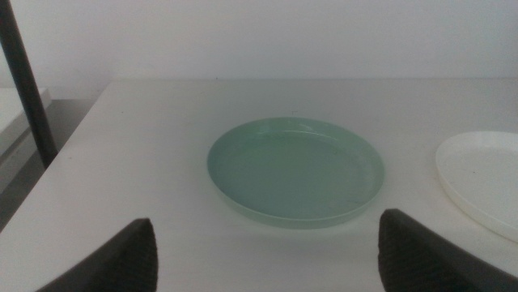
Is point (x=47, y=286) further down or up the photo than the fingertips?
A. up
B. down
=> B
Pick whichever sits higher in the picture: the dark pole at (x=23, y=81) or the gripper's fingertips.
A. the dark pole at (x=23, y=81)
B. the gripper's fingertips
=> A
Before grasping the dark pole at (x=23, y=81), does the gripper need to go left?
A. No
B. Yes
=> B
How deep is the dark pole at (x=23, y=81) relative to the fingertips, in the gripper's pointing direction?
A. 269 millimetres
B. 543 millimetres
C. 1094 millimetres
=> A
